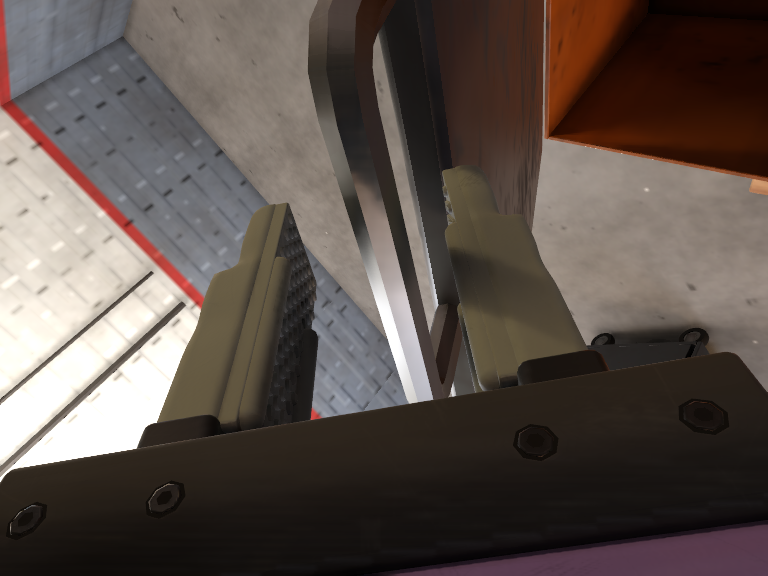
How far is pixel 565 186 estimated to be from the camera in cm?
193.0

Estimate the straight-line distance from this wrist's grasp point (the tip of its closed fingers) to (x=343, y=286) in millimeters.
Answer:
3400

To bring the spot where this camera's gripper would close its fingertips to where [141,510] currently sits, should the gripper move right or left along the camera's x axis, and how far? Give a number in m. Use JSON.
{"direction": "left", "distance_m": 0.026}

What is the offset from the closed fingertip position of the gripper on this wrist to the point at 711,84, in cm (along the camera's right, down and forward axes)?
(34.9, -19.9, 42.9)

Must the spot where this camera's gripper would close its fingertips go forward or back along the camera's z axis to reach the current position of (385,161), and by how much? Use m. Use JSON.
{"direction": "back", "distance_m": 0.047}

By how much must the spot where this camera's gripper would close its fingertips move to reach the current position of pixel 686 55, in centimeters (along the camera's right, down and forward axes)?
(34.8, -25.0, 47.6)

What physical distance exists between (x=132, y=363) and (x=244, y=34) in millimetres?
1712

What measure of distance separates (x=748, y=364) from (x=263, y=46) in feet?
7.544

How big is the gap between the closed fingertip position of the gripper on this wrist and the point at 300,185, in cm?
292.7

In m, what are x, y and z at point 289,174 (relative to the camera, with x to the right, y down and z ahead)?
(-0.513, -0.616, 2.982)

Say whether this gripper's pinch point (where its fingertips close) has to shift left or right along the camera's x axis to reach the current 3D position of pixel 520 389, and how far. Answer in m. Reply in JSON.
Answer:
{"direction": "right", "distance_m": 0.019}

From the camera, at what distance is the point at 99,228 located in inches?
111.95

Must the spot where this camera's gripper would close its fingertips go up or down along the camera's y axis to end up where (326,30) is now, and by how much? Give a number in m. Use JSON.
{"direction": "up", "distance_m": 0.026}

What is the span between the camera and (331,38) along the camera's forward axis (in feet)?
0.298

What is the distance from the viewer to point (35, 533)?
0.064 metres

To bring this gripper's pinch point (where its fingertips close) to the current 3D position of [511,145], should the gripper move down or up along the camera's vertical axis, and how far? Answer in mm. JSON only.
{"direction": "up", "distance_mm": 61}

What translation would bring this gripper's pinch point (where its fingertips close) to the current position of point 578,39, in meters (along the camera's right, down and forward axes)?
(0.200, -0.236, 0.405)

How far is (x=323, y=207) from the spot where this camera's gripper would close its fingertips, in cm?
290.6

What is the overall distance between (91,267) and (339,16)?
3.092 m

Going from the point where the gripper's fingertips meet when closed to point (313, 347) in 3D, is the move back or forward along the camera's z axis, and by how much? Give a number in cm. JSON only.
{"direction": "back", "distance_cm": 1.9}
